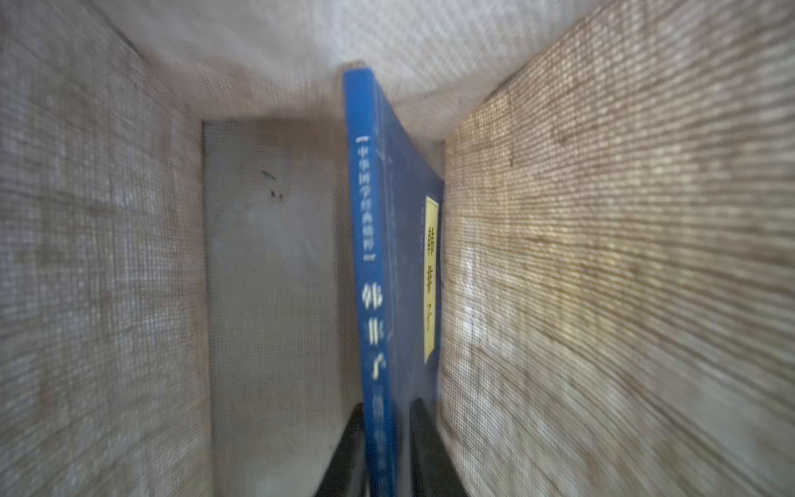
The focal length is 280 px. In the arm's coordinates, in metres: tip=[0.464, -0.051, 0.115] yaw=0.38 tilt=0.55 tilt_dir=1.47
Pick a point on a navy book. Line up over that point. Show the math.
Navy book: at (374, 215)
Where the gripper would land: (390, 411)
Offset right in the picture ≈ -0.012 m
Offset up in the picture ≈ 0.059 m
Picture right, in the arm's axes = (cos(yaw), sin(yaw)) = (cos(0.38), sin(0.38)) = (0.929, 0.371)
Picture up, in the arm's axes = (-sin(yaw), cos(yaw)) = (-0.371, 0.929)
Move = offset right × picture right + offset up × picture up = -0.012 × (0.929, 0.371) + 0.059 × (-0.371, 0.929) = (-0.033, 0.050) m
Goal = tip + move = (0.464, -0.051) + (-0.033, 0.050) = (0.431, -0.001) m
Distance to move = √((-0.033)² + 0.050²) = 0.060 m
Lined up before the move (within 0.02 m)? 0.060 ≥ 0.02, so no
